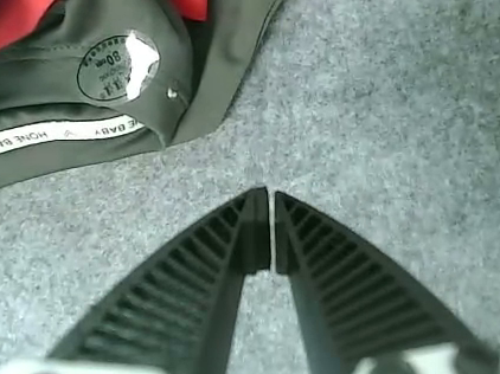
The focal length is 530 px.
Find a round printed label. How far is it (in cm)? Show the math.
Pixel: (116, 70)
Endpoints: (79, 69), (158, 64)
Apparent span = √((158 − 79)² + (69 − 64)²) = 79 px
True span ≈ 3.0 cm
Depth = focal length × true span ÷ apparent span = 530 × 3.0 ÷ 79 = 20.1 cm
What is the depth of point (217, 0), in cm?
22.4
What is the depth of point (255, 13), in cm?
21.4
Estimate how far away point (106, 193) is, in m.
0.237
